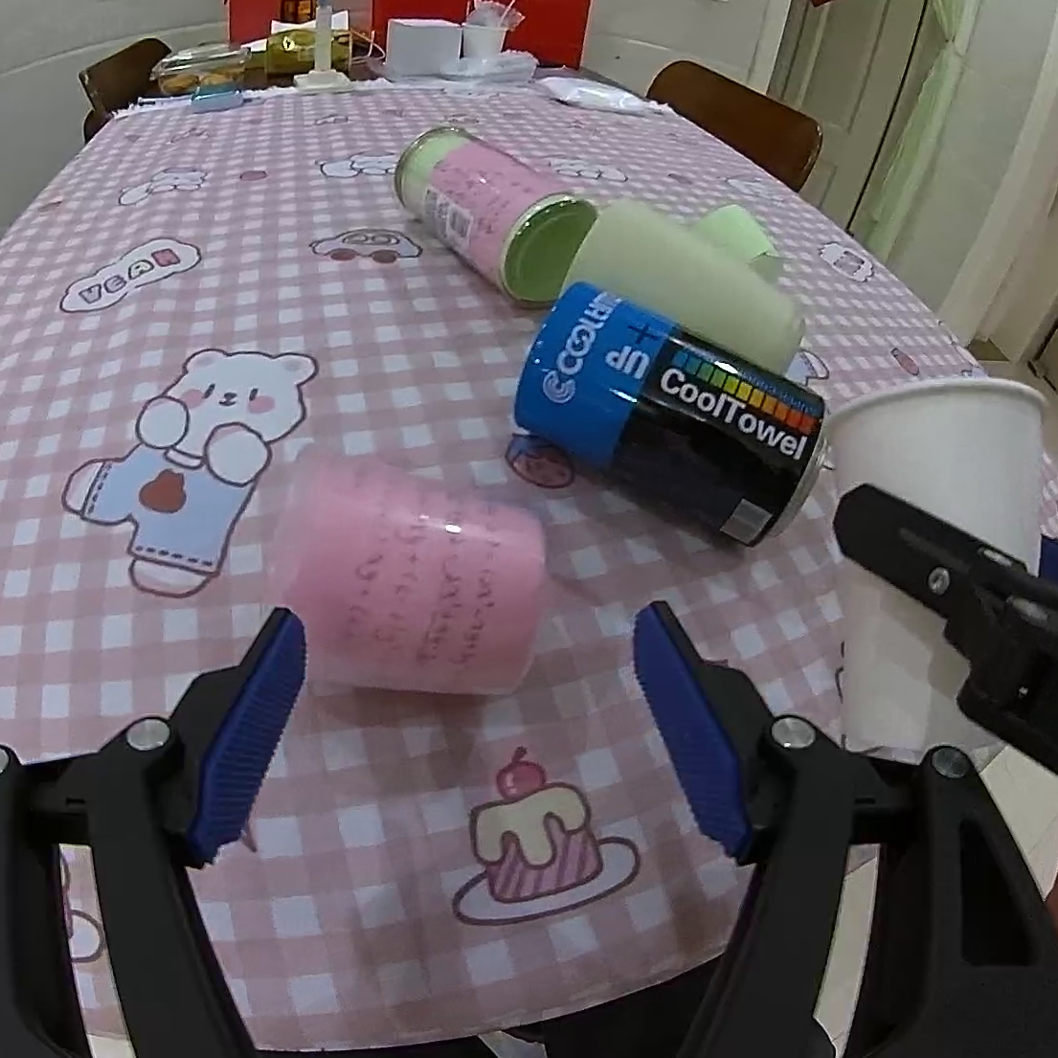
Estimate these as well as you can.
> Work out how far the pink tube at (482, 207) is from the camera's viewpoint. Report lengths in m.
Approximately 0.291 metres.
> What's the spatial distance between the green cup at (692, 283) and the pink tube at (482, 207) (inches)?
Approximately 4.8 inches.
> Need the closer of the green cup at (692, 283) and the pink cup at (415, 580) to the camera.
The pink cup.
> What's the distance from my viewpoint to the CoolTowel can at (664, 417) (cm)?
Approximately 19.2 centimetres.
